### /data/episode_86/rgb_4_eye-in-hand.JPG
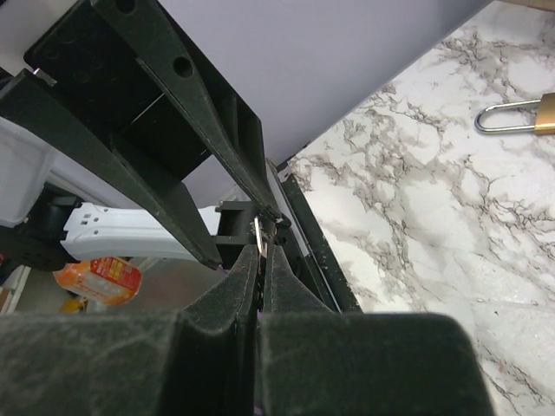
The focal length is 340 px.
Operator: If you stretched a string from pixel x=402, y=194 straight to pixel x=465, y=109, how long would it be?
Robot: 15.6 centimetres.
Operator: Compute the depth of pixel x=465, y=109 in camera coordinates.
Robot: 48.2 centimetres.
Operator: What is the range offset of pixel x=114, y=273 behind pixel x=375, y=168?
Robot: 16.9 centimetres.
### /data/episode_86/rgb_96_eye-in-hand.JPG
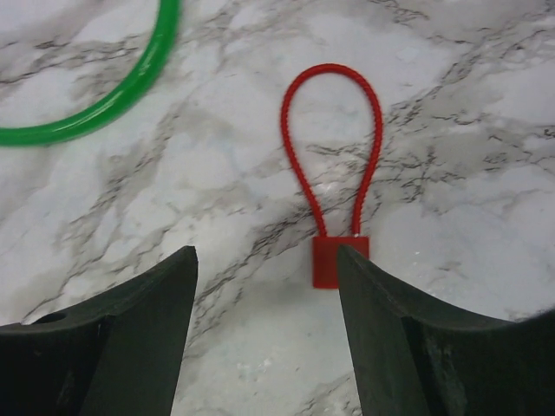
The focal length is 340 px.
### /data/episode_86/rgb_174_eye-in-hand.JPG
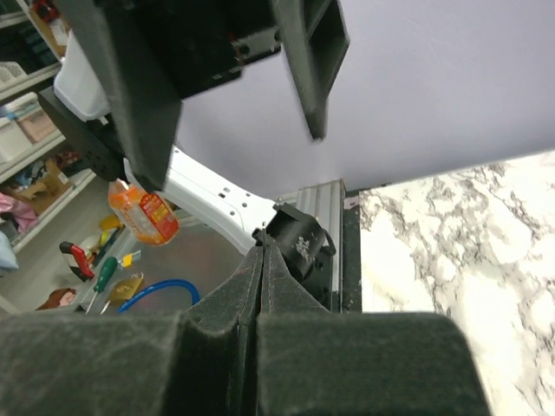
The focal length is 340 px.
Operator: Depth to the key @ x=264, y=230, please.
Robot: 39.0 centimetres.
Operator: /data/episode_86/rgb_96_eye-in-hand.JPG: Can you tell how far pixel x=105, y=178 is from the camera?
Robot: 22.7 centimetres.
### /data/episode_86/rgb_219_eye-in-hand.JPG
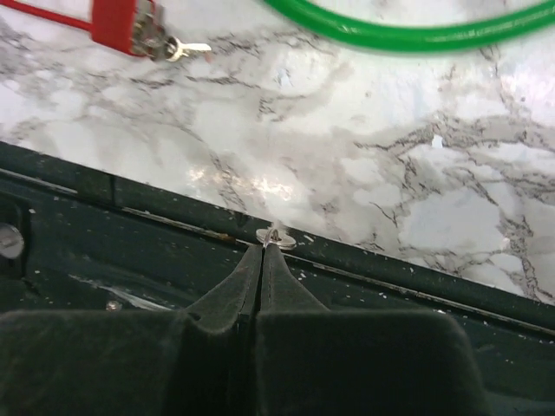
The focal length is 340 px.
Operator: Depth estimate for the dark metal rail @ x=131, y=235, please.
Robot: 25.3 centimetres.
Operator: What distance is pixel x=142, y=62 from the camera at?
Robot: 21.8 centimetres.
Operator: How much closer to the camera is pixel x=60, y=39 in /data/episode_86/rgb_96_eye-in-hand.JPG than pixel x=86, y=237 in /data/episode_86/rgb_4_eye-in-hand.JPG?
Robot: 18.3 centimetres.
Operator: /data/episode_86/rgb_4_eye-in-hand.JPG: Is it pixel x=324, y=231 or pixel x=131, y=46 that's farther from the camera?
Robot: Pixel x=324, y=231.
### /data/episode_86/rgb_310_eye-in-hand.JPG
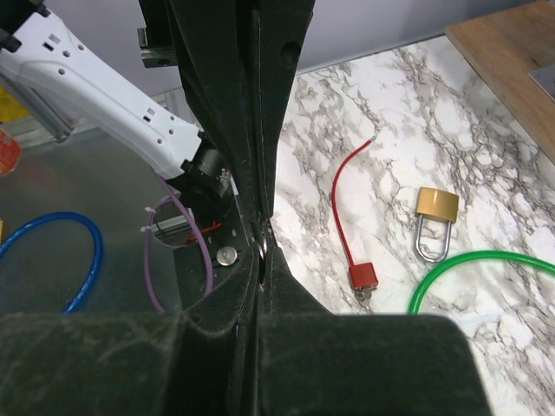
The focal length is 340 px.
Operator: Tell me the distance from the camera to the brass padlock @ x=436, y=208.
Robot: 49.5 centimetres.
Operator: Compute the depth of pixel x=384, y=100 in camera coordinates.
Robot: 61.9 centimetres.
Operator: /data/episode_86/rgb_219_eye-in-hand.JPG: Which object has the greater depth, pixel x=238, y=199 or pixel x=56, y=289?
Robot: Pixel x=56, y=289.
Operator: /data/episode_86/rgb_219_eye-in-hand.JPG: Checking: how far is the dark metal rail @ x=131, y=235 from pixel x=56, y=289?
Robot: 9.0 centimetres.
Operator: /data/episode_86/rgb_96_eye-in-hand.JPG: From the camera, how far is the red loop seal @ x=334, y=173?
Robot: 21.6 centimetres.
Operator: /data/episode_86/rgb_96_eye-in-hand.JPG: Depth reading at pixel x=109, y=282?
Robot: 22.7 centimetres.
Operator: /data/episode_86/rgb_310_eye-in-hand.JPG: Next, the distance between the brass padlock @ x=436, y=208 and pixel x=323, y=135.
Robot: 22.3 centimetres.
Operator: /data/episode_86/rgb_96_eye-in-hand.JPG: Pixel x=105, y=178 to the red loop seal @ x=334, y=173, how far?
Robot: 15.2 centimetres.
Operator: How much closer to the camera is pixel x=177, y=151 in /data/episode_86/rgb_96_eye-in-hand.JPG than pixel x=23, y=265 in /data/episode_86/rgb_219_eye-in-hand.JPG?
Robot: 5.6 centimetres.
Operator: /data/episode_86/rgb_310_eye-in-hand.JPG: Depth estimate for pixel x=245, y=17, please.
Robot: 11.4 centimetres.
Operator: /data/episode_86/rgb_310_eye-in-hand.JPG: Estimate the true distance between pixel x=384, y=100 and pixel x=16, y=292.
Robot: 68.1 centimetres.
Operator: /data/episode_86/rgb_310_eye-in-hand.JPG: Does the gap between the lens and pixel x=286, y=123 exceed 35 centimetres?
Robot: Yes.
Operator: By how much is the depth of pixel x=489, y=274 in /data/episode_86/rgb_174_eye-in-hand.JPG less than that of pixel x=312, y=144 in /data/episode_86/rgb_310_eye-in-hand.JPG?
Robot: 17.5 centimetres.
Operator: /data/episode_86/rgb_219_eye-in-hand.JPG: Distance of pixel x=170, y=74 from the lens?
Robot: 21.5 centimetres.
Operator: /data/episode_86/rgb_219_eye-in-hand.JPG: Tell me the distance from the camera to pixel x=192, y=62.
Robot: 21.0 centimetres.
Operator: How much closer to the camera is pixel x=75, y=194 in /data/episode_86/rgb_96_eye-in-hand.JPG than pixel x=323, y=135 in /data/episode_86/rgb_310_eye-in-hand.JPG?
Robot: 36.7 centimetres.
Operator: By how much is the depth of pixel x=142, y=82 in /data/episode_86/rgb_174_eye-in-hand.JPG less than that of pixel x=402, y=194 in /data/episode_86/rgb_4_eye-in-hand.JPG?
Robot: 32.2 centimetres.
